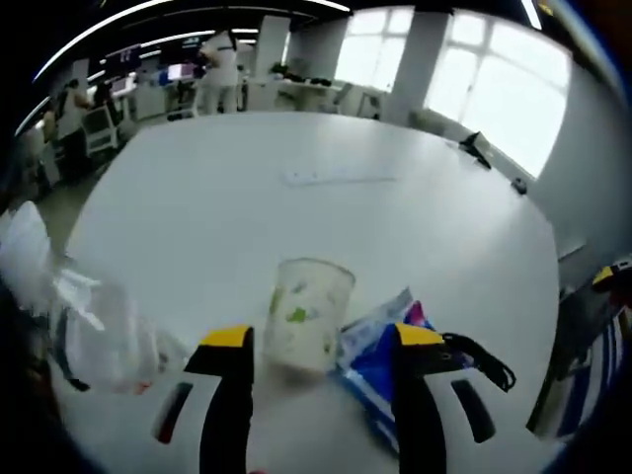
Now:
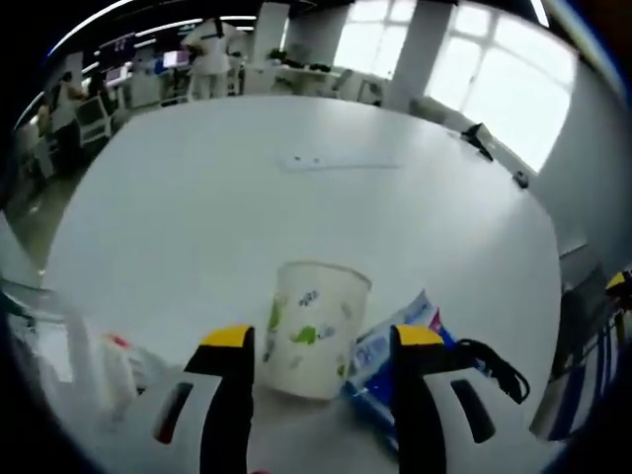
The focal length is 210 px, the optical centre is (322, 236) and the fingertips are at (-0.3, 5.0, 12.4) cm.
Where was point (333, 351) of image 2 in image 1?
[321, 330]
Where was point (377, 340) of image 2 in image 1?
[363, 328]
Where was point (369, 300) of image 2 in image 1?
[352, 292]
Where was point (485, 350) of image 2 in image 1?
[470, 344]
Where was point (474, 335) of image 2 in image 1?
[463, 331]
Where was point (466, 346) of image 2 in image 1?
[449, 340]
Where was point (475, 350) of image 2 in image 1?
[461, 345]
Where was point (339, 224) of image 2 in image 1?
[335, 231]
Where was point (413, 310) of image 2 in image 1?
[396, 305]
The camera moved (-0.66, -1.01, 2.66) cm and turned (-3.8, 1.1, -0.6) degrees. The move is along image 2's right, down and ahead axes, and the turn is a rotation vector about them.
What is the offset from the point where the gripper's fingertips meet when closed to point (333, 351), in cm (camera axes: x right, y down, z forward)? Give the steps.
In image 1: (321, 330)
Lens distortion: too large to triangulate
Estimated depth ≈ 9.3 cm
Right of the camera ≈ 0.5 cm
Down from the camera ≈ 5.7 cm
Offset = (right, down, depth) - fingertips = (0.5, 5.7, 9.3) - (-0.3, 5.0, 12.4) = (0.8, 0.7, -3.1) cm
Between the fingers? maybe
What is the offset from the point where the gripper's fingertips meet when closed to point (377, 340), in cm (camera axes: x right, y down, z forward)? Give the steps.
In image 1: (363, 328)
Lens distortion: too large to triangulate
Estimated depth ≈ 13.8 cm
Right of the camera ≈ 4.0 cm
Down from the camera ≈ 7.6 cm
Offset = (right, down, depth) - fingertips = (4.0, 7.6, 13.8) - (-0.3, 5.0, 12.4) = (4.3, 2.6, 1.4) cm
Between the fingers? no
